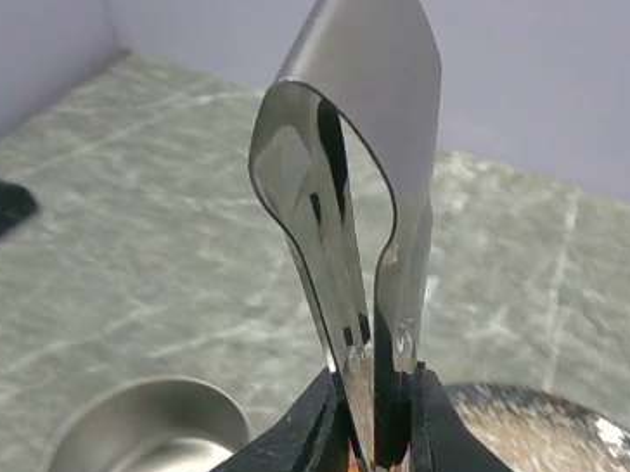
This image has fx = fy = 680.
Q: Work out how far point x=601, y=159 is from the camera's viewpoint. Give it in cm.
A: approx. 59.8 centimeters
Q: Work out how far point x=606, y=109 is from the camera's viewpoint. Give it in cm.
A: approx. 57.1 centimeters
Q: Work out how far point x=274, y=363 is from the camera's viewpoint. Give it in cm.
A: approx. 49.7 centimeters
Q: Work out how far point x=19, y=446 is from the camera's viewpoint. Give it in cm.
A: approx. 46.4 centimeters
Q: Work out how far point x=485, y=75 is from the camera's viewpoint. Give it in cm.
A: approx. 61.9 centimeters
